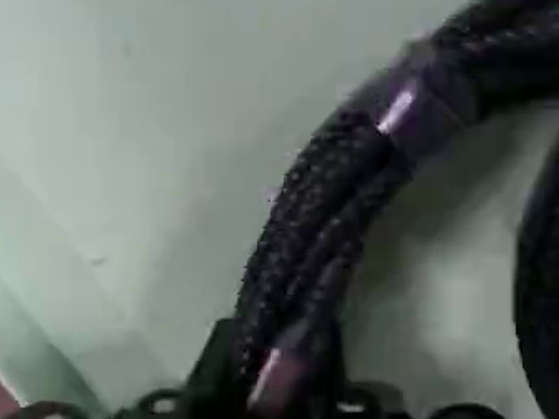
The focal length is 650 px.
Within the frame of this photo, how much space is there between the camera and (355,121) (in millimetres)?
116

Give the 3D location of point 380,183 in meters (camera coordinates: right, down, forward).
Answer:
(0.019, -0.005, 0.117)

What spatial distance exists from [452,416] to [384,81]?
5.9 centimetres

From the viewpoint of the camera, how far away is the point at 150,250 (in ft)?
0.494

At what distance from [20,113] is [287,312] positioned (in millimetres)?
71

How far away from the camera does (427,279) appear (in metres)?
0.147

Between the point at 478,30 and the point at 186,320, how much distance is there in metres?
0.094

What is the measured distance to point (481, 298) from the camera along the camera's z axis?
149mm

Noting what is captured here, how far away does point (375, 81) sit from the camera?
4.60 inches

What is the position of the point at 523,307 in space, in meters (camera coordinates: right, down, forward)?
(0.049, 0.019, 0.129)

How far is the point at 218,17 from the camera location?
13.1 cm

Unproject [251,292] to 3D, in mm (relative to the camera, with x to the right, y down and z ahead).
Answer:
(-5, 16, 128)

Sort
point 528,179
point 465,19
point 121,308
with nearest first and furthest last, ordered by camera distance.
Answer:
point 465,19
point 528,179
point 121,308

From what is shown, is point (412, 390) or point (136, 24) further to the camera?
point (412, 390)

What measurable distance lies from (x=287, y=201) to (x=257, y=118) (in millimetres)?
24

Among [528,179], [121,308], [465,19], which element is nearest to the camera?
[465,19]

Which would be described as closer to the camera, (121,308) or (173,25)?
(173,25)

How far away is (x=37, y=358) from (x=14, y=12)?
81 millimetres

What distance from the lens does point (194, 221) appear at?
0.148 meters

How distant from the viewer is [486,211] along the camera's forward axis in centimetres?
14.0

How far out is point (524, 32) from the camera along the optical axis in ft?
0.358

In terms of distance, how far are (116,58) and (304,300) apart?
63mm

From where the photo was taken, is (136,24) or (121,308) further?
(121,308)
